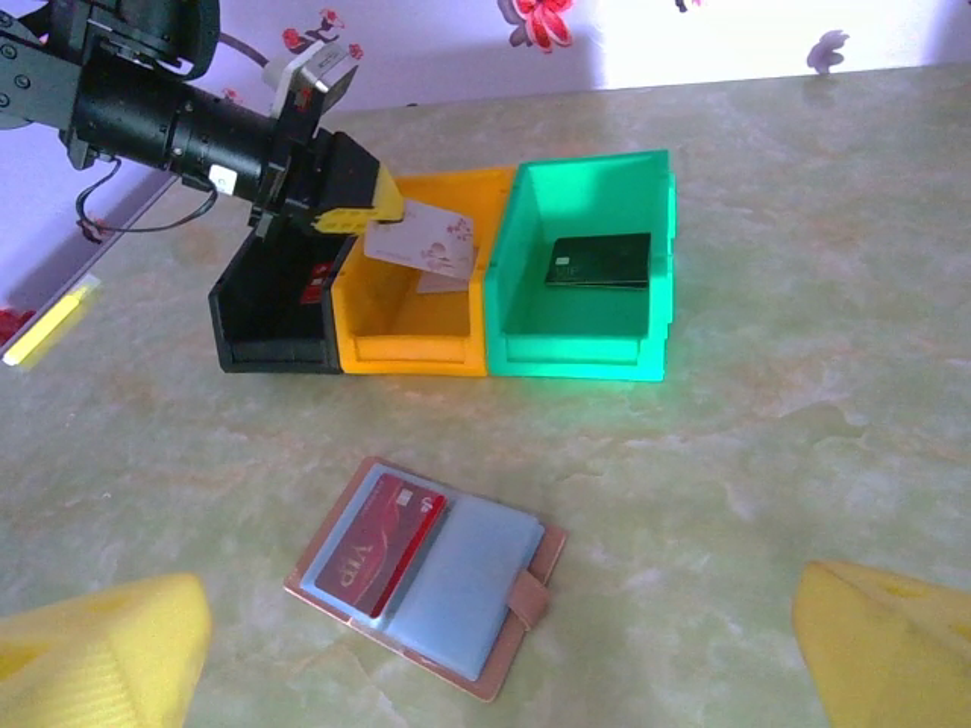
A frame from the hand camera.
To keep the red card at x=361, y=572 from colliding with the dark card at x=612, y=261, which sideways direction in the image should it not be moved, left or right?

right

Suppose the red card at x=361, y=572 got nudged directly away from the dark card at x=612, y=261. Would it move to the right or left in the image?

left

